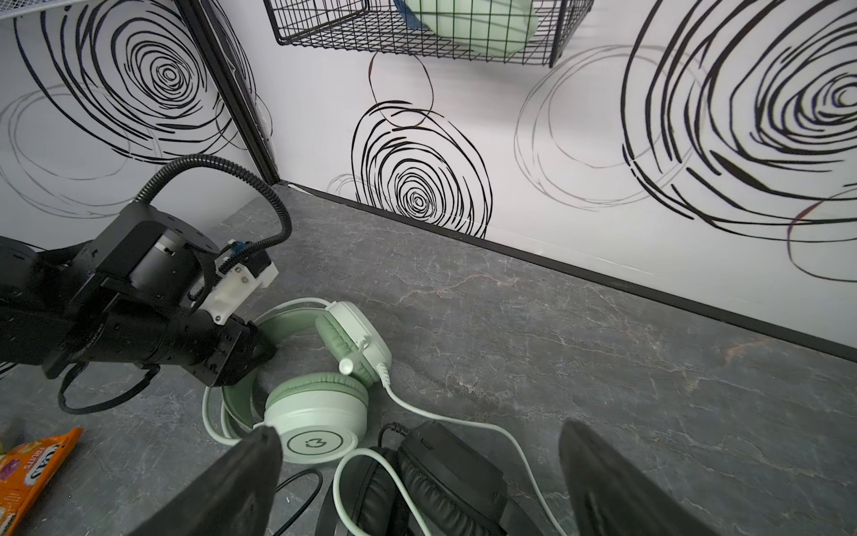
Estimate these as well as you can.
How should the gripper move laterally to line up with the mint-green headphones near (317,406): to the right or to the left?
left

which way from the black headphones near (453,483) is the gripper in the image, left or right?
left

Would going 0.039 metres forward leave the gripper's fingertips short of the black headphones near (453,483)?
yes

